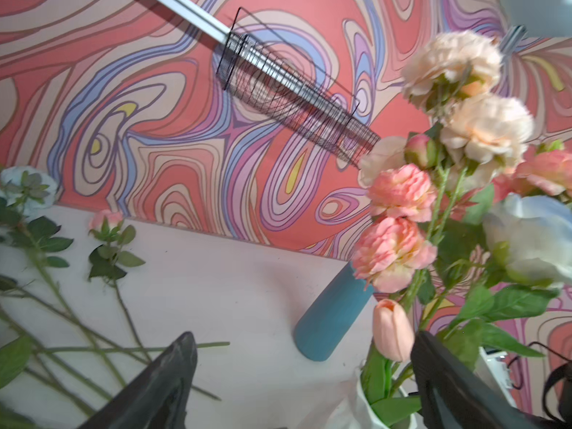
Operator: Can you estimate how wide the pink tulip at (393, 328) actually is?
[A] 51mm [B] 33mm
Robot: B
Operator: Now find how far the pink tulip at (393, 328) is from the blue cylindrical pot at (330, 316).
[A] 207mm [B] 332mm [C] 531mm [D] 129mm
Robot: B
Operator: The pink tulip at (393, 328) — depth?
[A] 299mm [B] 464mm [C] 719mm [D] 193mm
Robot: D
